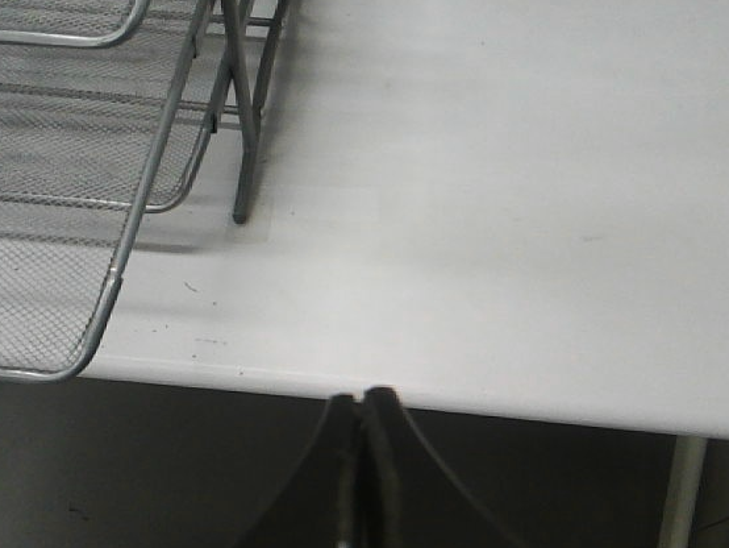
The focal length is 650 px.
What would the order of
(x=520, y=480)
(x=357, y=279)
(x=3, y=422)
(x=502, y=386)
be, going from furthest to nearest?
(x=3, y=422), (x=520, y=480), (x=357, y=279), (x=502, y=386)

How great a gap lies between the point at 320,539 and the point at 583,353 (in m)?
0.363

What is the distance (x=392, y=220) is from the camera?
455mm

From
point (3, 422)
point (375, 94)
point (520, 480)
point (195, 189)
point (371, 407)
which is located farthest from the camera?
point (3, 422)

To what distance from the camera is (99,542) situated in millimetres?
945

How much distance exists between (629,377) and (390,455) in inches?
13.68

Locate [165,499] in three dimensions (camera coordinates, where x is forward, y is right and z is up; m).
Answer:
(0.939, -0.286, -0.324)

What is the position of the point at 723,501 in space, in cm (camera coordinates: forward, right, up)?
(84.4, 45.7, -28.9)

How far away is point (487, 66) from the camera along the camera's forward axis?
53.3 centimetres

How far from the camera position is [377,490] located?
8.6cm

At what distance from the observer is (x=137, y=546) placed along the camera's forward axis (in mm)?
945

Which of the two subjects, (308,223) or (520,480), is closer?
(308,223)

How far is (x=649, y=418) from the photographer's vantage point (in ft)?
1.262

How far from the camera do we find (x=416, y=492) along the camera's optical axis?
80mm

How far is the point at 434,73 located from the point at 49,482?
822 mm

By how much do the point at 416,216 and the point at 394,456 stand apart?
1.232ft

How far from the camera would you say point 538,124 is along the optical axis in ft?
1.643

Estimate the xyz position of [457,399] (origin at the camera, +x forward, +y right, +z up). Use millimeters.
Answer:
(390, 55, -75)

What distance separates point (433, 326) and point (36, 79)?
14.46 inches

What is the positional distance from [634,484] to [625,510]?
38 millimetres

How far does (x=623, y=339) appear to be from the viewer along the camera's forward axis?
0.410m

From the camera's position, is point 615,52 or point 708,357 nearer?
point 708,357

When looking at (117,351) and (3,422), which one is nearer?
(117,351)
